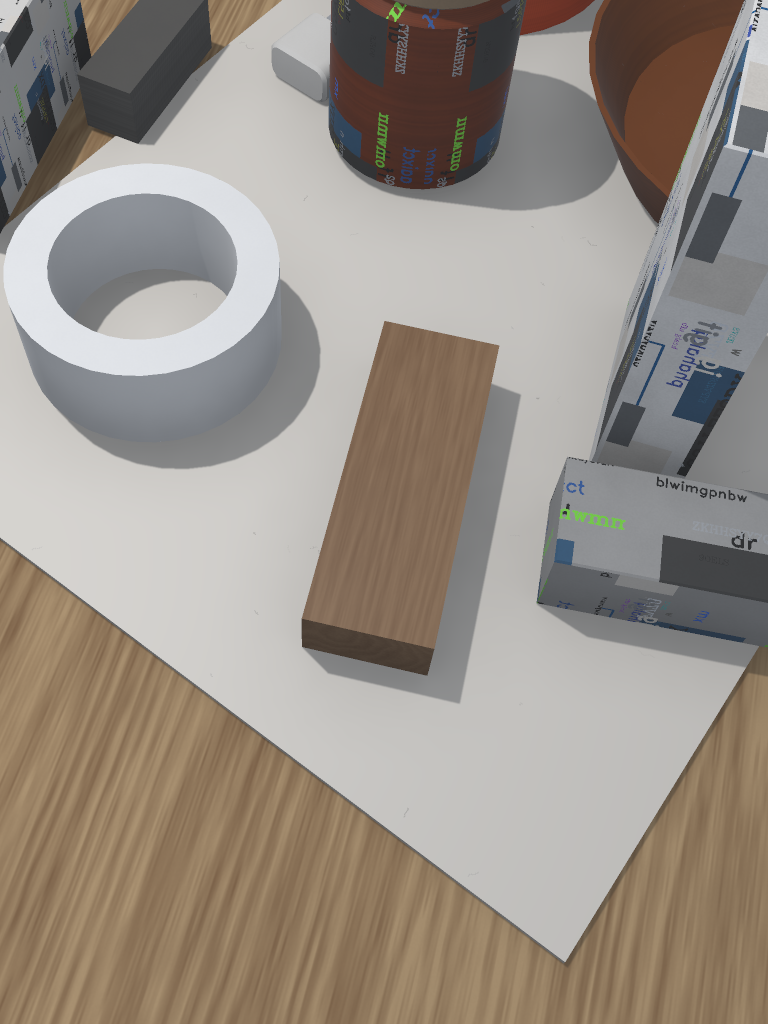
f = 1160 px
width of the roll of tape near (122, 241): 4.2 inches
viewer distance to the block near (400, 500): 17.7 inches
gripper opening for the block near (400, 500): 1.9 inches
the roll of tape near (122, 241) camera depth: 20.1 inches
